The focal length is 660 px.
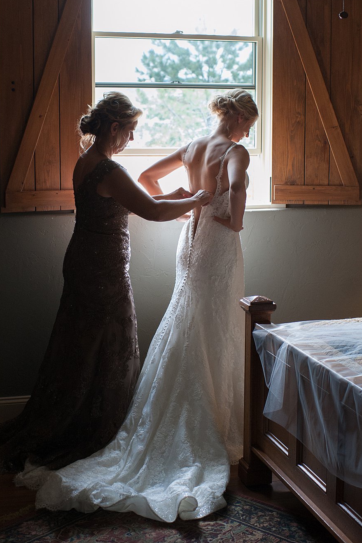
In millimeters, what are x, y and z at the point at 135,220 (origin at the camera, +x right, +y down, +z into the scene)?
(-275, -309, 3967)

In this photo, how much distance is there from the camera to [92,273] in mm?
3292

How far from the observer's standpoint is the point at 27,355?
3.92 m

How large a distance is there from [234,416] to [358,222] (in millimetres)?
1666

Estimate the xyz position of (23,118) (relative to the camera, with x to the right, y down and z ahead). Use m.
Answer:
(-0.89, -0.87, 3.67)

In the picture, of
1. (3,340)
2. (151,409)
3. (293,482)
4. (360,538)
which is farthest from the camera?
(3,340)

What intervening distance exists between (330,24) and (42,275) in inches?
92.5

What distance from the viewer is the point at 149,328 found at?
4.12 m

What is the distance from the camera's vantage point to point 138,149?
13.4ft

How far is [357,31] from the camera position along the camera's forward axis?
13.4 ft

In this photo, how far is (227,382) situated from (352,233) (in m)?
1.53

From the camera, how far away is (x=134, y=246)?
399 centimetres

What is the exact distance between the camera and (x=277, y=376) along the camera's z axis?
8.93 ft

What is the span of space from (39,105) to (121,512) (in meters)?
2.16

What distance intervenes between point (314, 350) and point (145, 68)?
2.26m

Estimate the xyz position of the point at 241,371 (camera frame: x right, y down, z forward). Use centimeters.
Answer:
(30, 50, 340)

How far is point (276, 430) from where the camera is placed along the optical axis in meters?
2.87

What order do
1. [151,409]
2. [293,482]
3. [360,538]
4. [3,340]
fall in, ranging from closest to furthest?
1. [360,538]
2. [293,482]
3. [151,409]
4. [3,340]

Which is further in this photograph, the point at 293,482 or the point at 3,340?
the point at 3,340

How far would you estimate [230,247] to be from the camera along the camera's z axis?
341 centimetres

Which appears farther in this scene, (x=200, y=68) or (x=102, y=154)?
(x=200, y=68)

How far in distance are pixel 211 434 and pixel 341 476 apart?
1.00m

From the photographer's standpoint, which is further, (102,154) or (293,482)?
(102,154)
